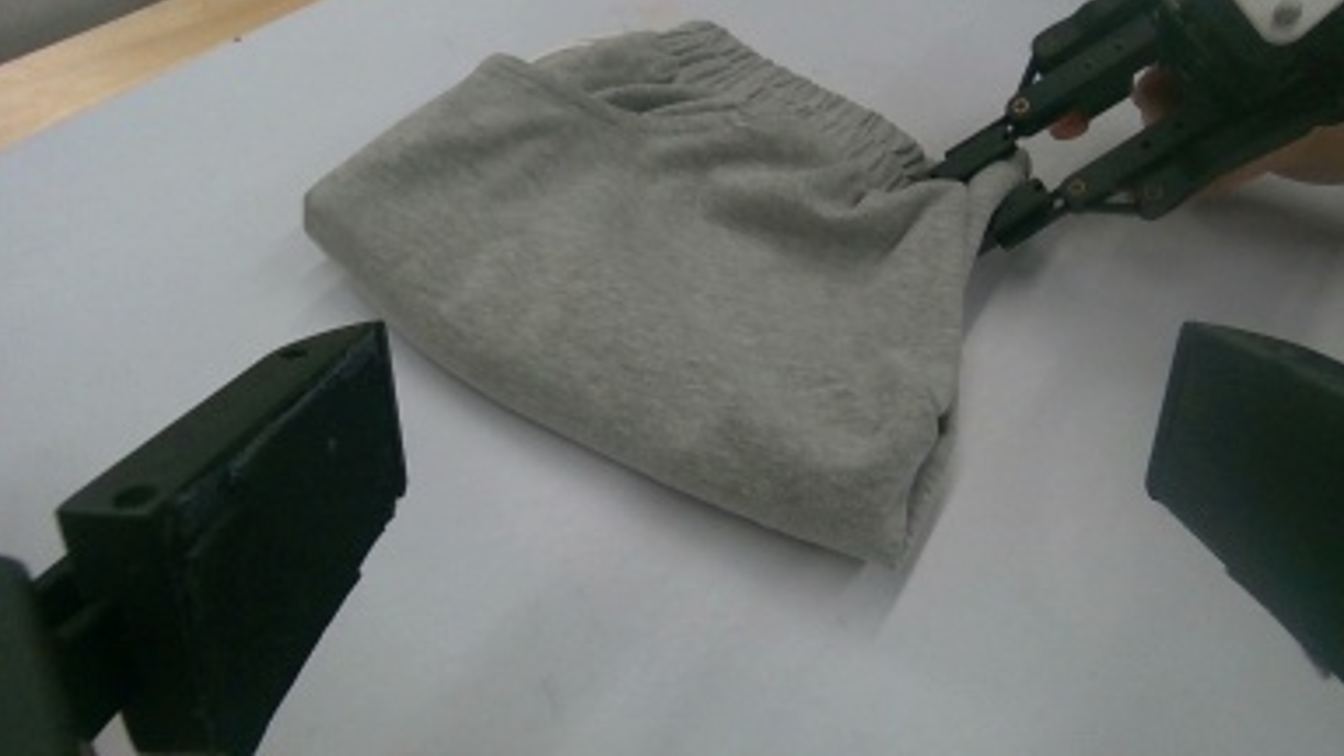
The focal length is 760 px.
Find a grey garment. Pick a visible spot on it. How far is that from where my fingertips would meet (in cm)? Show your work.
Where the fingertips would meet: at (760, 349), depth ≈ 11.2 cm
Grey garment: at (652, 239), depth ≈ 26.4 cm
Forward = object depth - fingertip depth = 26.4 - 11.2 = 15.2 cm
Right of the fingertips ≈ -2.4 cm
Down from the fingertips ≈ -3.5 cm
Total distance = √(forward² + right² + down²) = √(15.2² + (-2.4)² + (-3.5)²) = 15.8 cm
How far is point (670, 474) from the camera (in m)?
0.212
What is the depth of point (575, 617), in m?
0.202
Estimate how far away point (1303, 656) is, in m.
0.204
